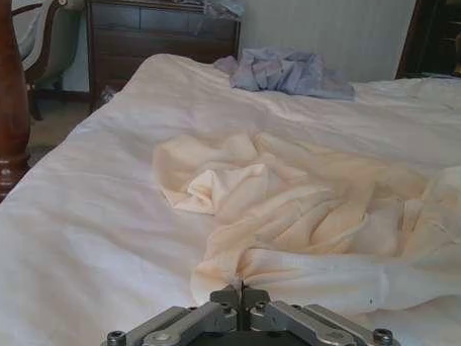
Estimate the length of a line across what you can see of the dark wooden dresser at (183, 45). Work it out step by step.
Actual span ≈ 113.4 cm
Edge pixels: (88, 50), (237, 43)
Span in the image = √((237 - 88)² + (50 - 43)²) = 149 px
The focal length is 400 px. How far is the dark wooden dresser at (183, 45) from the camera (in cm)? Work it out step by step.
Distance = focal length · actual span / span in the image = 400 · 113.4 / 149 = 304.4 cm
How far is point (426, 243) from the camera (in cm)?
35.7
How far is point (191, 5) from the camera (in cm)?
291.2
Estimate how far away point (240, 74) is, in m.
1.182
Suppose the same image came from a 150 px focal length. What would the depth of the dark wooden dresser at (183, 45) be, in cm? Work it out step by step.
Distance = focal length · actual span / span in the image = 150 · 113.4 / 149 = 114.2 cm
